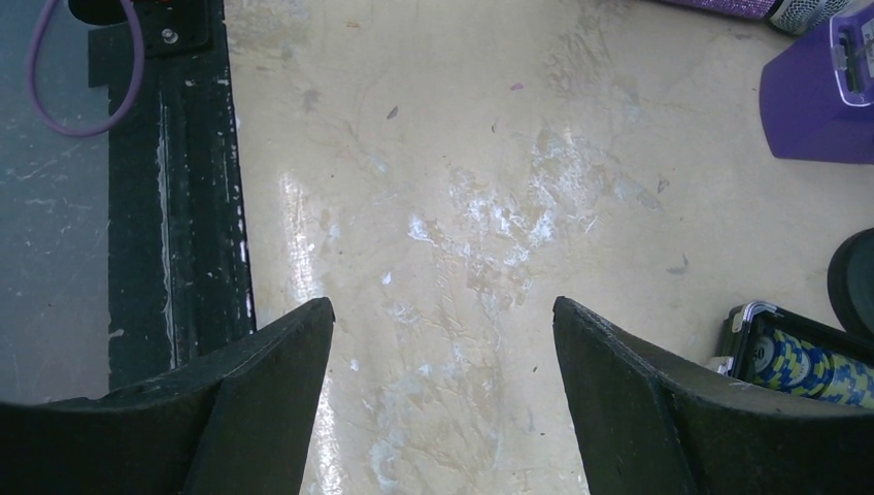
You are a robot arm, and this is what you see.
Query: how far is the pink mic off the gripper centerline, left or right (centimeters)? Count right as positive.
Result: 29.8
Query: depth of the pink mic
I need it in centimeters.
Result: 37.8
